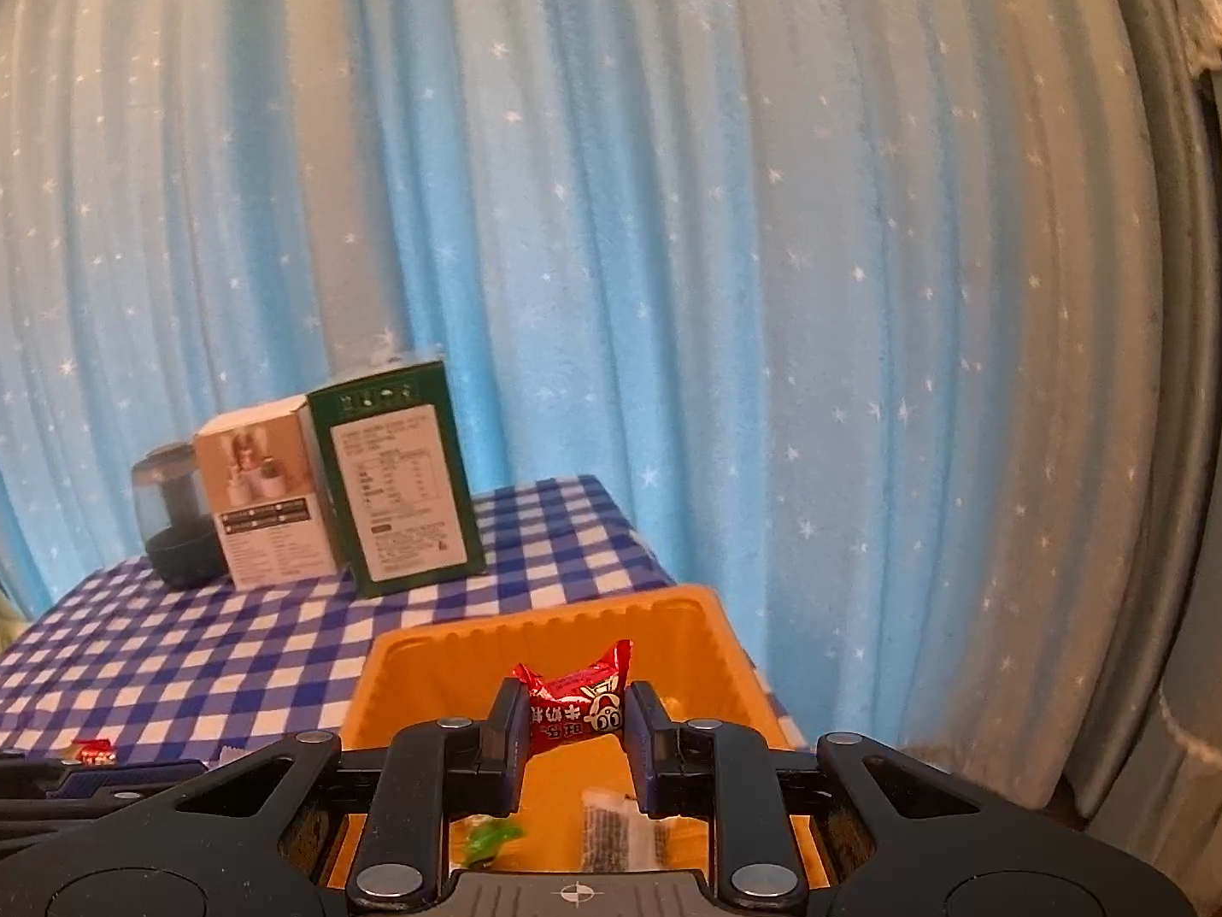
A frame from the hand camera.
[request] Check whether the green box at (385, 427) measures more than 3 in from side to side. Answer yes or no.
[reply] Yes.
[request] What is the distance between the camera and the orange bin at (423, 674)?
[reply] Roughly 15 in.
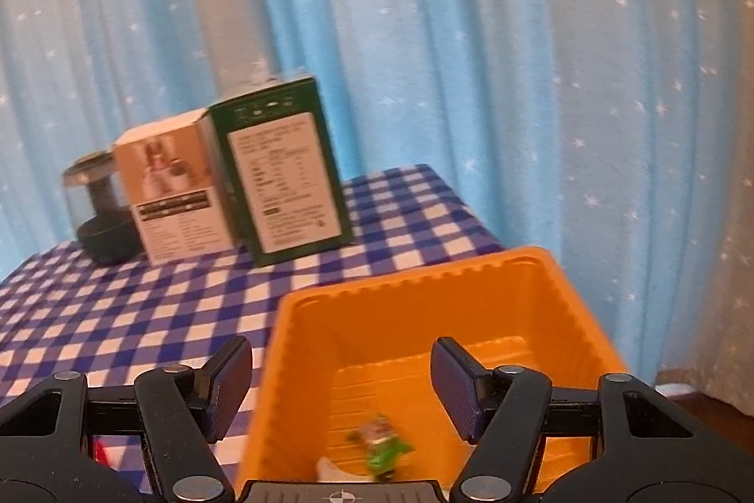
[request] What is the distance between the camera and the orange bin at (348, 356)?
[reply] Roughly 15 in.
